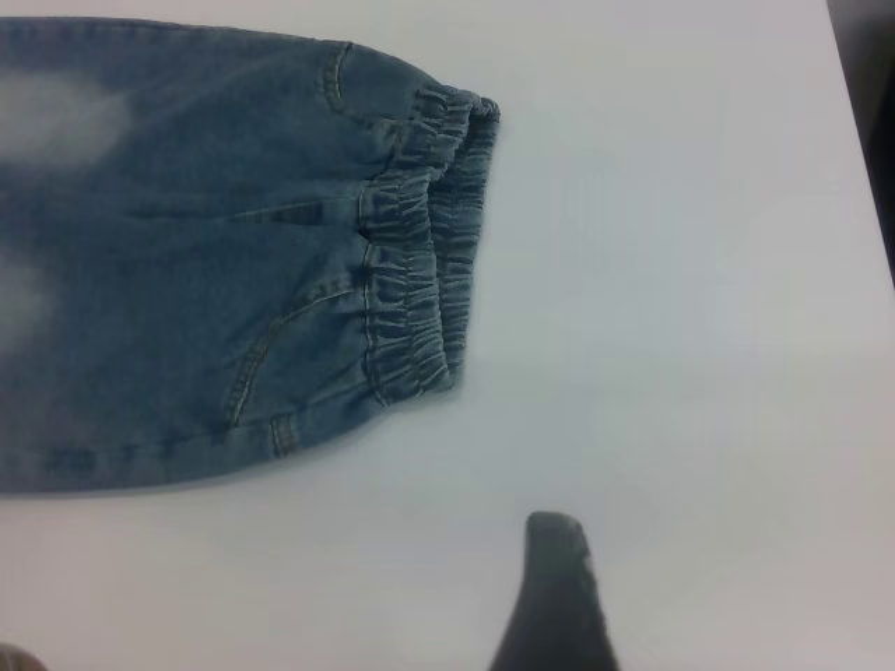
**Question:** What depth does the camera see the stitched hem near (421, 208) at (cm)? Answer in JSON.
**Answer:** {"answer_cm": 50.9}

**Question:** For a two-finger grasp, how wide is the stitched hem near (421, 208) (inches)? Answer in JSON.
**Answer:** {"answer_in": 2.5}

